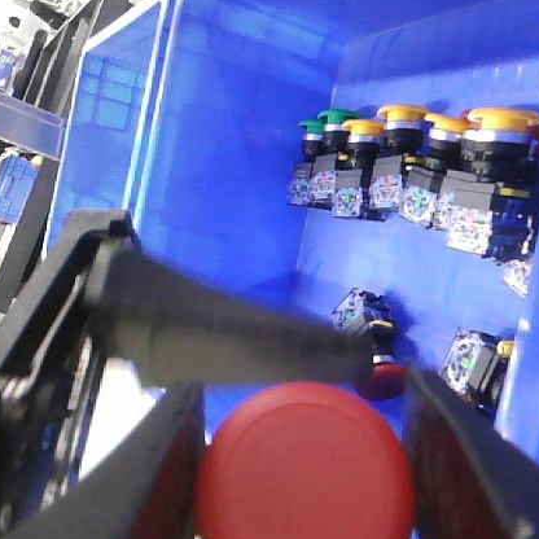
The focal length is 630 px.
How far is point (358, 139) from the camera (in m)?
0.47
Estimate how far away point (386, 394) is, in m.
0.37
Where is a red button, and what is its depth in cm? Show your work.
Location: (306, 494)
Opposite edges: (198, 478), (411, 478)
Size in pixels = 411 - 198 = 213 px
Real size ≈ 3.3 cm
Distance from the camera = focal length × real size / size in pixels = 630 × 3.3 / 213 = 9.8 cm
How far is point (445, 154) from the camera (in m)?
0.40
